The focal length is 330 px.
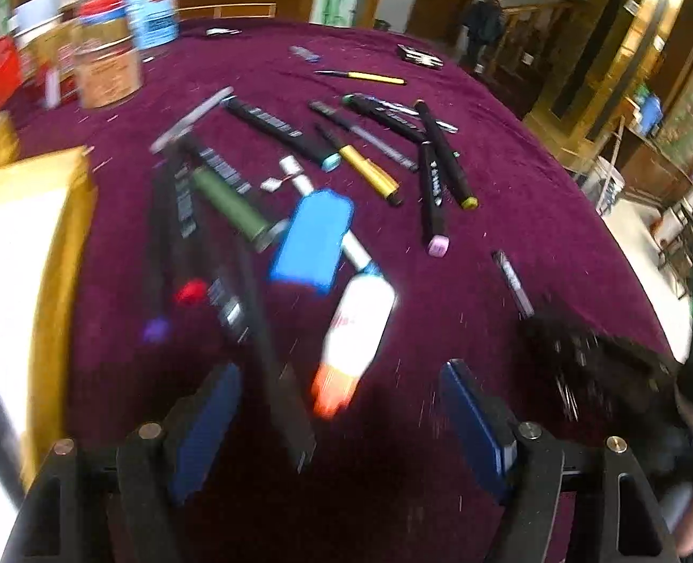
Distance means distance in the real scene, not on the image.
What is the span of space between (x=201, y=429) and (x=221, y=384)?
2.1 cm

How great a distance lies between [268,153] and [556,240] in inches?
11.70

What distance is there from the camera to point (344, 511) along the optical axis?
129 mm

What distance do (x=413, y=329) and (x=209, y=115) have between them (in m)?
0.28

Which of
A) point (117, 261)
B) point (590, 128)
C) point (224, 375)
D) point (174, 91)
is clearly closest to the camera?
point (224, 375)

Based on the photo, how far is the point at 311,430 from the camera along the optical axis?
5.73 inches

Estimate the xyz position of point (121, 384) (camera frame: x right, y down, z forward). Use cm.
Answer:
(-11.6, 5.4, 13.5)

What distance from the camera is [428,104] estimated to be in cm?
40.9

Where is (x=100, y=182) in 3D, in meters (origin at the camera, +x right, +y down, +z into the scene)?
(-0.201, -0.081, 0.206)

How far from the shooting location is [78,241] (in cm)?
15.9

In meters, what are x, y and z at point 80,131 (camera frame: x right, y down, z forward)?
(-0.283, -0.159, 0.236)

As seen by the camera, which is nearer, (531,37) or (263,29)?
(263,29)

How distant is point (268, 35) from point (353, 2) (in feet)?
3.00

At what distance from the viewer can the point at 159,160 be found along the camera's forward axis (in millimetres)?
231

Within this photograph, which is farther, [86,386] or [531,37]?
[531,37]

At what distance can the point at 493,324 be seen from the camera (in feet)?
0.69

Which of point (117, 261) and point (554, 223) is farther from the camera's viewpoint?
point (554, 223)

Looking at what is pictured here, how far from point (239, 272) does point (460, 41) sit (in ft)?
15.79

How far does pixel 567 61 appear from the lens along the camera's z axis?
144.8 centimetres

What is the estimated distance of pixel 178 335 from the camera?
0.521 ft

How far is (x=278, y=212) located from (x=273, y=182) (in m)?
0.04

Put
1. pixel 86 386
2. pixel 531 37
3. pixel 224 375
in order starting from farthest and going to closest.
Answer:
1. pixel 531 37
2. pixel 86 386
3. pixel 224 375

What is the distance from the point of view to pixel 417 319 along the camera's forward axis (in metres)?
0.20
